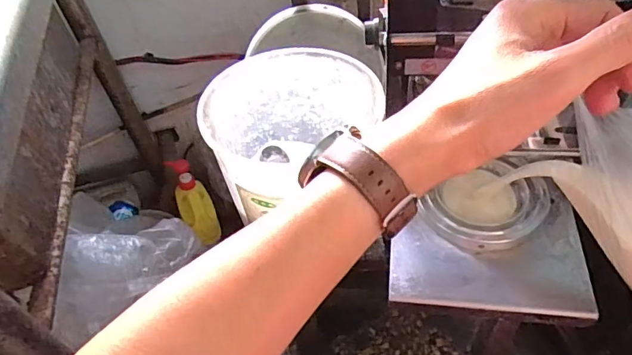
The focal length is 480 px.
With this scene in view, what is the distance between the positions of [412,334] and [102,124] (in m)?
0.78

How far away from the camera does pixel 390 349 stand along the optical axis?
0.94m

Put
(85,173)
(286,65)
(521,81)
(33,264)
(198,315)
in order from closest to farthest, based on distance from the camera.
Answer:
(198,315)
(521,81)
(33,264)
(286,65)
(85,173)

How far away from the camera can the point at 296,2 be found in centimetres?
76.8

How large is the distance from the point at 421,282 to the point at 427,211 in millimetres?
76

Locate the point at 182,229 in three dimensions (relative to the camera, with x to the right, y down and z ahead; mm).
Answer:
(-217, 85, 773)

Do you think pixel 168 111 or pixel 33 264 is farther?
pixel 168 111

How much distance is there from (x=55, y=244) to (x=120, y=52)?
491 mm

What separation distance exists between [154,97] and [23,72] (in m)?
0.65

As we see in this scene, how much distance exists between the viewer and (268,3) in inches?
35.88

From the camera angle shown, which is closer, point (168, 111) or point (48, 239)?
point (48, 239)

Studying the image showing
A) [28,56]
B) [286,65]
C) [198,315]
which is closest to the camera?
[198,315]

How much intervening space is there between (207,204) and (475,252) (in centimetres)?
62.3

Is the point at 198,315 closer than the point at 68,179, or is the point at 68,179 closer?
the point at 198,315

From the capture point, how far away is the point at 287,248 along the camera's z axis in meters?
0.22

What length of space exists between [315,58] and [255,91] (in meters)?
0.09

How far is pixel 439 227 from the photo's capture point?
48.0 cm

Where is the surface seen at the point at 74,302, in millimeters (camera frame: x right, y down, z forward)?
(-336, 174, 663)

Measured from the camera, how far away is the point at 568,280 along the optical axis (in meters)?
0.43

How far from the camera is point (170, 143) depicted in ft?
3.54

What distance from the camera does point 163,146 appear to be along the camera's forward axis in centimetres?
107.6

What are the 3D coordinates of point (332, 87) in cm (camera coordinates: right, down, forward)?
(2.2, -12.2, 64.2)

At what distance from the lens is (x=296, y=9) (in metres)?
0.76
